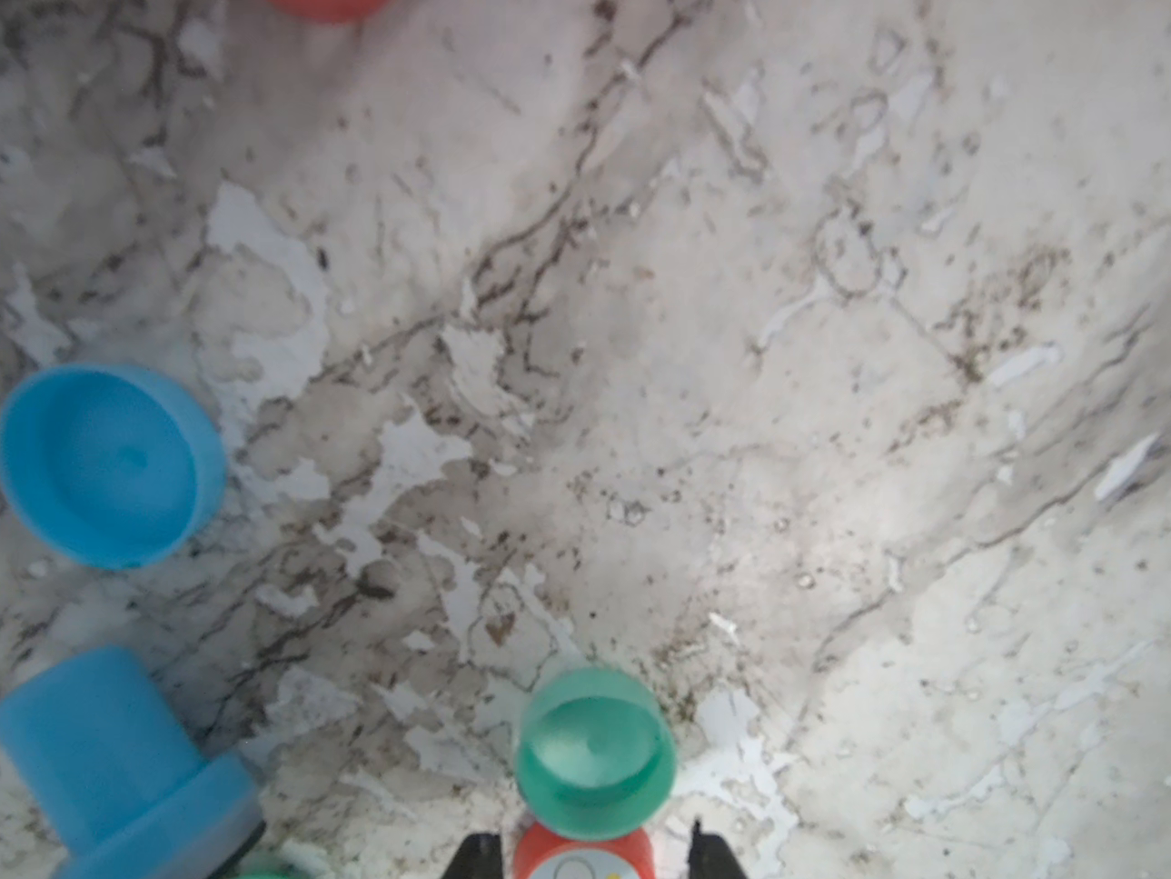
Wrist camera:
### From the viewpoint of the camera, is the blue cap seen at (109,443) to the right or left of the teal cap seen at (593,731)? Return JSON.
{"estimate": "left"}

### Based on the image, is the teal cap seen at (593,731) less than 1.5 cm across? Return JSON.
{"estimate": false}

### In the image, is the blue cap seen at (109,443) up or down from the teal cap seen at (593,731)? Return JSON.
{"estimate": "up"}

